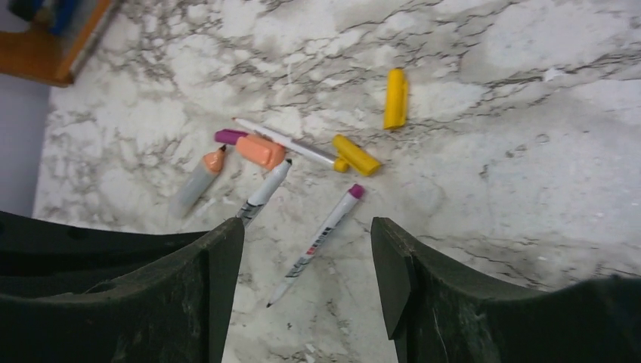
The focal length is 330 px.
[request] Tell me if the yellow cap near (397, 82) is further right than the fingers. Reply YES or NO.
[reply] YES.
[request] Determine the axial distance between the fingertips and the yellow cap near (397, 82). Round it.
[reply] The approach-axis offset between the TCP and the yellow cap near (397, 82) is 12 cm.
